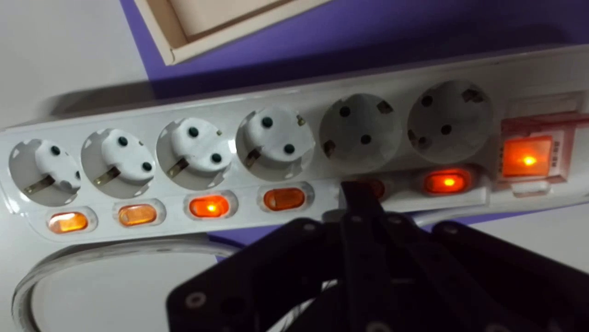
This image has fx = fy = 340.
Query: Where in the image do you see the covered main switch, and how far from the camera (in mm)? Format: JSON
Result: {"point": [528, 158], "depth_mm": 165}
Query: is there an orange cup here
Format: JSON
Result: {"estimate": false}
